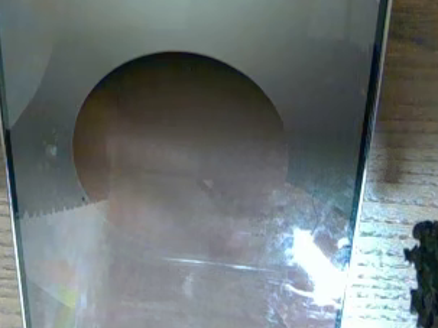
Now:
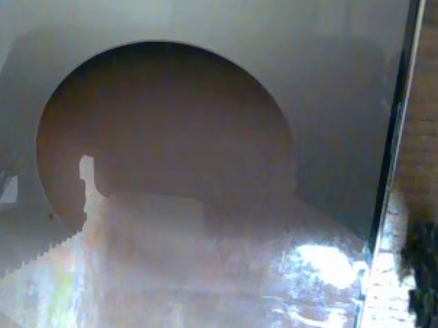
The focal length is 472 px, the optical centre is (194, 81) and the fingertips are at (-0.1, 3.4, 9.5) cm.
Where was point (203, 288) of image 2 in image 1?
[210, 262]
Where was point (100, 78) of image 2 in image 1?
[127, 82]
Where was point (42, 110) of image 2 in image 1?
[80, 107]
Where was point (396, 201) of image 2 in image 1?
[375, 190]
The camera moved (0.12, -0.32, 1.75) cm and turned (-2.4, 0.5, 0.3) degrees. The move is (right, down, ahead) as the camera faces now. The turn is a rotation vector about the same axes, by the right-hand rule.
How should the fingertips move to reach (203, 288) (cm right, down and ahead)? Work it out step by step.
In image 1: (210, 262)
Lens distortion: small
With the camera's turn undone = (210, 262) rotated by (2.4, -0.5, -0.3) degrees = (207, 240)
Shift in y = 240 - 288 = -48 px
Pixels from centre = 240 - 81 = 159 px
Depth = (focal length · move down - pixels from centre · move ahead) / shift = (472 · (-0.32) - 159 · 1.75) / (-48) = (-151.04 - 278.25) / (-48) = -429.29 / (-48) = 8.9 cm
Right of the camera = (x - centre x) · depth / focal length = (203 - 194) · 8.9 / 472 = 0.2 cm
Down from the camera = (y - centre y) · depth / focal length = (288 - 81) · 8.9 / 472 = 3.9 cm
Offset = (right, down, depth) - fingertips = (0.2, 3.9, 8.9) - (-0.1, 3.4, 9.5) = (0.3, 0.5, -0.6) cm
Would the fingertips close on that exact spot? yes
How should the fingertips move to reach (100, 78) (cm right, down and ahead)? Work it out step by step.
In image 1: (127, 82)
Lens distortion: small
With the camera's turn undone = (127, 82) rotated by (2.4, -0.5, -0.3) degrees = (123, 63)
Shift in x = 123 - 100 = 23 px
Pixels from centre = 123 - 194 = -71 px
Depth = (focal length · move right - pixels from centre · move ahead) / shift = (472 · 0.12 - (-71) · 1.75) / 23 = (56.64 - (-124.25)) / 23 = 180.89 / 23 = 7.9 cm
Right of the camera = (x - centre x) · depth / focal length = (100 - 194) · 7.9 / 472 = -1.6 cm
Down from the camera = (y - centre y) · depth / focal length = (78 - 81) · 7.9 / 472 = -0.1 cm
Offset = (right, down, depth) - fingertips = (-1.6, -0.1, 7.9) - (-0.1, 3.4, 9.5) = (-1.5, -3.5, -1.6) cm
Would the fingertips close on that exact spot? no
